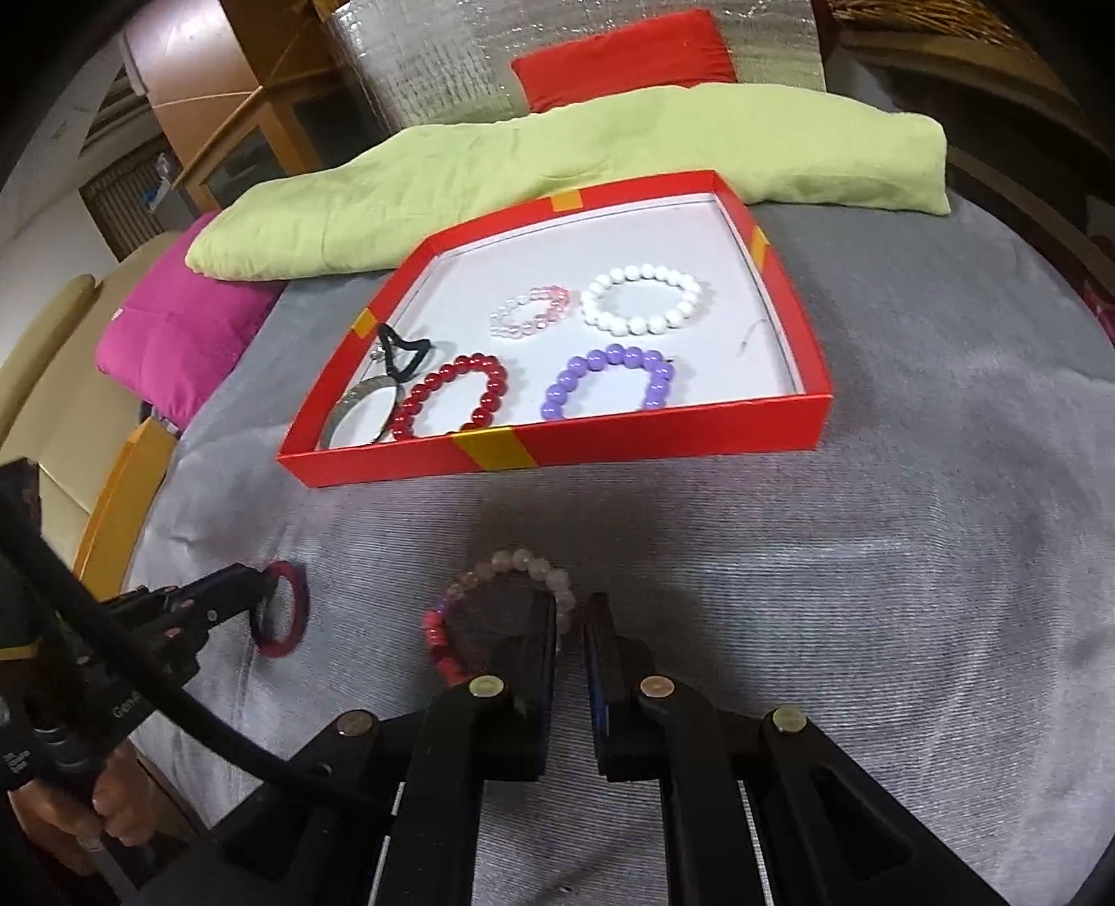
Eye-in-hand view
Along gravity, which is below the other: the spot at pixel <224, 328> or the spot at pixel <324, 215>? the spot at pixel <224, 328>
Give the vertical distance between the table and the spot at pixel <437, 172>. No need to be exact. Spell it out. seven centimetres
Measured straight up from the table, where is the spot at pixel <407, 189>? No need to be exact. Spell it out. seven centimetres
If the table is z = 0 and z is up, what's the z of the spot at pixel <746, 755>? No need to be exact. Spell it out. five centimetres
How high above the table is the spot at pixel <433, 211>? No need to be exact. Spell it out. four centimetres
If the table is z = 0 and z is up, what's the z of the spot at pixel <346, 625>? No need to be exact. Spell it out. zero centimetres
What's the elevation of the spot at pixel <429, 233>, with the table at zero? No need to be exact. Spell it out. three centimetres
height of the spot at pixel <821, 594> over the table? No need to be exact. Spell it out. zero centimetres
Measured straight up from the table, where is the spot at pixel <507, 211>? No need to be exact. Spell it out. two centimetres
